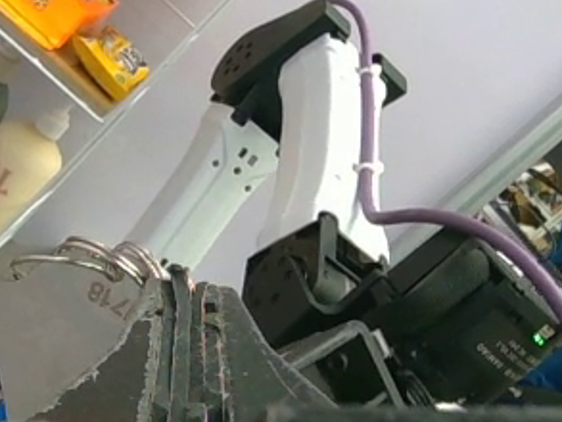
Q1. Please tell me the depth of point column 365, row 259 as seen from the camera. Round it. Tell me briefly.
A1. Approximately 40 cm.

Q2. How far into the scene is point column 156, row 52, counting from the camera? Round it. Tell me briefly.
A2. Approximately 78 cm.

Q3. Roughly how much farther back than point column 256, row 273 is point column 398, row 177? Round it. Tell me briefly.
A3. The gap is 47 cm.

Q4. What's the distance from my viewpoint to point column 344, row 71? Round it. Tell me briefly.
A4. Its depth is about 49 cm.

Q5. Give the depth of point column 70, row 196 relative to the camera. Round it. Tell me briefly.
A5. It's roughly 85 cm from the lens.

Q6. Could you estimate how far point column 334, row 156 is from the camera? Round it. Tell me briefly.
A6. About 43 cm from the camera.

